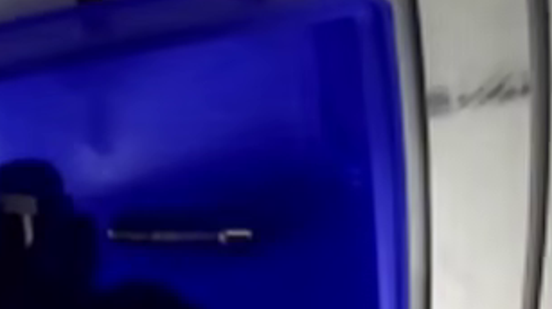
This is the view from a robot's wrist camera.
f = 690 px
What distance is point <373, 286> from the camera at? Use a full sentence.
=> In this image, the depth of point <373, 286> is roughly 18.5 cm.
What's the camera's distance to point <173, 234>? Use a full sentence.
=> The camera is separated from point <173, 234> by 23.2 cm.
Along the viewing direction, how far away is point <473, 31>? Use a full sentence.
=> Looking through the camera, point <473, 31> is about 22.7 cm away.
